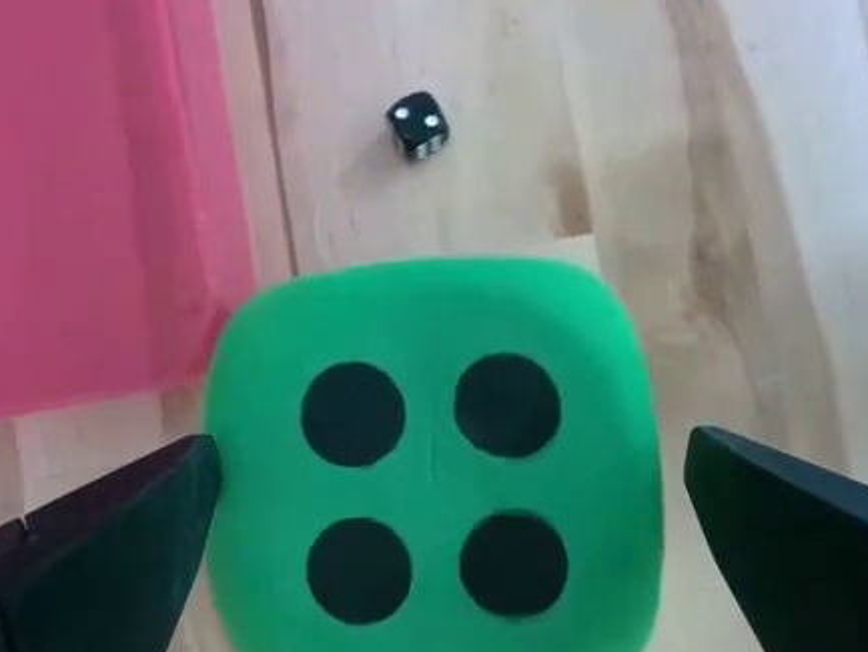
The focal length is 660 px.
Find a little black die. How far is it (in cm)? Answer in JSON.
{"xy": [415, 123], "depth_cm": 17.7}
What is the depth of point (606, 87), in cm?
19.0
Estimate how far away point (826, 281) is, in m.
0.184
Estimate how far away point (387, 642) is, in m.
0.103
